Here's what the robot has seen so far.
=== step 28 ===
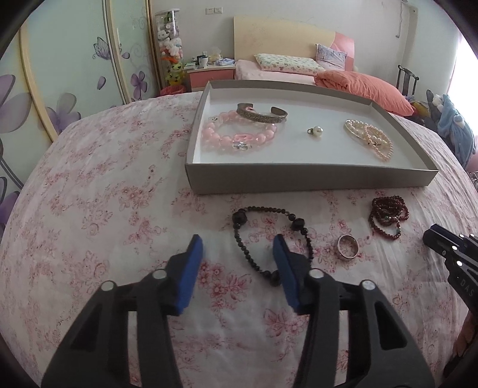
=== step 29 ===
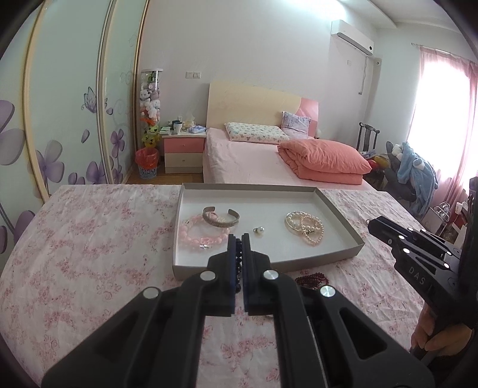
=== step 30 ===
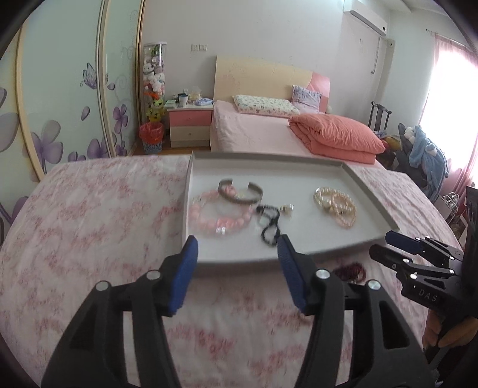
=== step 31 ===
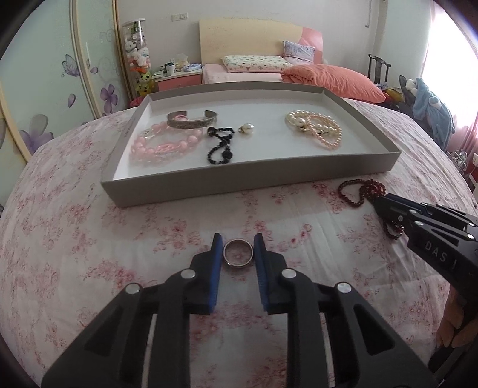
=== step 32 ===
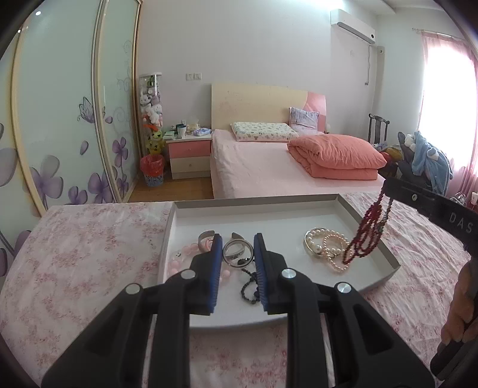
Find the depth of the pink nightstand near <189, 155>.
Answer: 179.9 centimetres, roughly.
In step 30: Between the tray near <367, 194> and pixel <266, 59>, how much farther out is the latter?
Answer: Pixel <266, 59> sits 138.5 centimetres further back.
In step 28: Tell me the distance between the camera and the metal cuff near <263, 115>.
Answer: The metal cuff near <263, 115> sits about 19.8 centimetres away.
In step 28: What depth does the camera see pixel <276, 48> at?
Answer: It's 147.8 centimetres away.
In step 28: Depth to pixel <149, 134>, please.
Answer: 21.4 centimetres from the camera.
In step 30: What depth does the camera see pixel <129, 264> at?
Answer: Roughly 16.8 centimetres from the viewpoint.
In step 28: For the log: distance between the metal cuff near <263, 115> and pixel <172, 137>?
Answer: approx 11.2 centimetres
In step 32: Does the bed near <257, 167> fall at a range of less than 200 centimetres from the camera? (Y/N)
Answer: Y
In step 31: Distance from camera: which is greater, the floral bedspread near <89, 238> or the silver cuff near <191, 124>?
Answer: The silver cuff sits farther back.
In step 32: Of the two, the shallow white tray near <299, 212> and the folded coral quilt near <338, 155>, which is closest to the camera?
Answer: The shallow white tray is in front.
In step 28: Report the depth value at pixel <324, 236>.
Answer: Depth: 12.8 centimetres.
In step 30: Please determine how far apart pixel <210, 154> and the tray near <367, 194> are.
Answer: That's roughly 30.7 centimetres.
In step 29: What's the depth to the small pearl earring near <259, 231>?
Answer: It's about 31.5 centimetres away.
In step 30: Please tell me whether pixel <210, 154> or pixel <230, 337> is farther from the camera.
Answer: Pixel <210, 154> sits farther back.
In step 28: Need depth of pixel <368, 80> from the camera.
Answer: It's 83.5 centimetres away.
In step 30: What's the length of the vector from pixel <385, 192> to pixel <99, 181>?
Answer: About 63.8 centimetres, straight-line.
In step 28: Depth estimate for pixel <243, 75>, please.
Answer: Approximately 128.2 centimetres.
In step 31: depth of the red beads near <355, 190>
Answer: Approximately 16.1 centimetres.
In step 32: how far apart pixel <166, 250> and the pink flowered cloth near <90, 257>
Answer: About 14.4 centimetres, straight-line.
